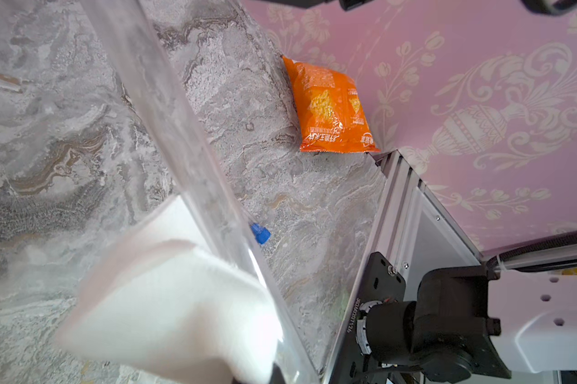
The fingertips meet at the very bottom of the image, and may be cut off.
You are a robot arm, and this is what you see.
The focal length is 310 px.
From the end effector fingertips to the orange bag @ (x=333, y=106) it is 365 millimetres.
